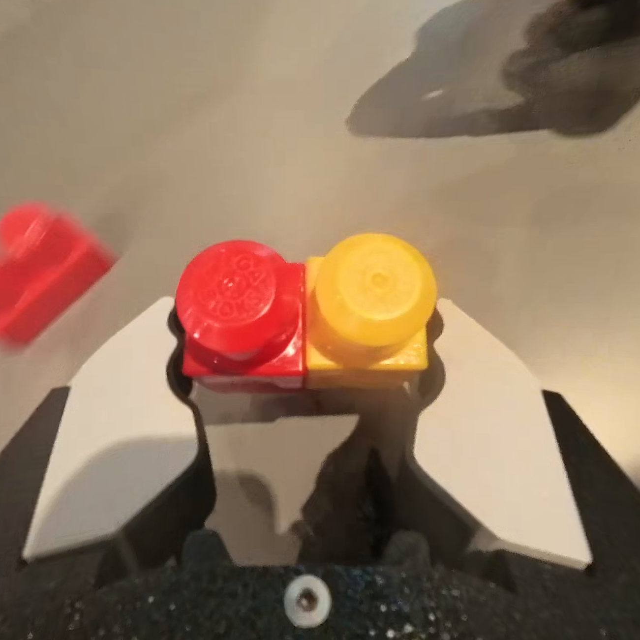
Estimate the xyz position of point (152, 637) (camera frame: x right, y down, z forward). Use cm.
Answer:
(-2.0, 3.7, 4.5)

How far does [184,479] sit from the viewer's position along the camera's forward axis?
0.067 meters

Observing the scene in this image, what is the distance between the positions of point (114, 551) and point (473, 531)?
0.181 feet

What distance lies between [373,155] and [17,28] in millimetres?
316

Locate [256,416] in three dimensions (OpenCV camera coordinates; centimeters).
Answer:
(-2.7, 4.0, 15.9)

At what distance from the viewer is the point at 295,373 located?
0.099m

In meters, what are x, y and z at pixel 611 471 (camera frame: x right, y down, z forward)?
(0.051, 0.027, 0.073)

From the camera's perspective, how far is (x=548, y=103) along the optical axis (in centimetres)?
19.6

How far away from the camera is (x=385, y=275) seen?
0.285 ft

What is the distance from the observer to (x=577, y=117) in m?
0.190

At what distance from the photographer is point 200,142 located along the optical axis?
22.3cm

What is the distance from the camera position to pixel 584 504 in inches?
2.64

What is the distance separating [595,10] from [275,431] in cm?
26.4

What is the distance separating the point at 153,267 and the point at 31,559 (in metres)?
0.159

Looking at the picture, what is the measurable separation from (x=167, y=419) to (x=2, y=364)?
16.6 centimetres

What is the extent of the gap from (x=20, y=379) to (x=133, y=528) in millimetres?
168

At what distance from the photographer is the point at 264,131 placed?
0.718ft

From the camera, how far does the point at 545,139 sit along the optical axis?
18.9 centimetres
